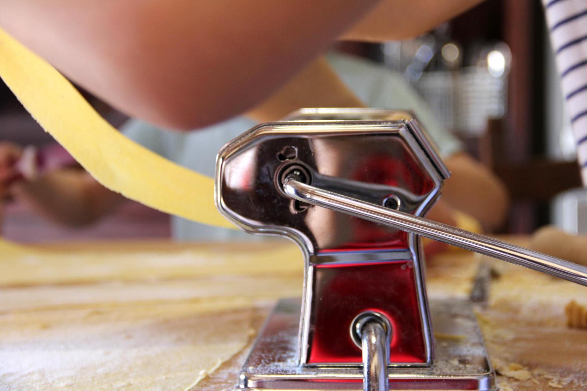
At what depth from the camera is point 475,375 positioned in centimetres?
21

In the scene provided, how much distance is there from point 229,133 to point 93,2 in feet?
2.68

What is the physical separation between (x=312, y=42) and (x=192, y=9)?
62mm

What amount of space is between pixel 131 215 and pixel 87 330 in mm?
1795

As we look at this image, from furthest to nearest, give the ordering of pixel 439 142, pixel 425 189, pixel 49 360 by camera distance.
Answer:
pixel 439 142, pixel 49 360, pixel 425 189

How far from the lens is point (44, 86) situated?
0.82 feet

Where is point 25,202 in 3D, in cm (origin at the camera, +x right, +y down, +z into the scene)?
(-69, 2, 130)

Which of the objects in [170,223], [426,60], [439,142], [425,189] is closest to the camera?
[425,189]

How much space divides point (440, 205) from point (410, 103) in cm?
61

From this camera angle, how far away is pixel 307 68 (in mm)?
320

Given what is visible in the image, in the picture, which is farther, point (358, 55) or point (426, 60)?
point (426, 60)

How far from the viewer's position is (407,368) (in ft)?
0.71

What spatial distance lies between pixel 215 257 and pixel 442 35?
2466 mm

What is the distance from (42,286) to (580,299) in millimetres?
467

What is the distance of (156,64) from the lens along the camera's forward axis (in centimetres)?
24

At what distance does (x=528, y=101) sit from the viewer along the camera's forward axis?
216 centimetres

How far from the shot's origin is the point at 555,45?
1.05 feet

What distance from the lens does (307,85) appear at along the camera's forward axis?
0.36 metres

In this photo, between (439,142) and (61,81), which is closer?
(61,81)

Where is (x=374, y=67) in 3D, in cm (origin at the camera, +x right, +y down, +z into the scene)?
(23, -36, 140)

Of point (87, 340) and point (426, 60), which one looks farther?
point (426, 60)

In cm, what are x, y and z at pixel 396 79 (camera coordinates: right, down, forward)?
(28, -32, 138)

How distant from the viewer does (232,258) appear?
62cm
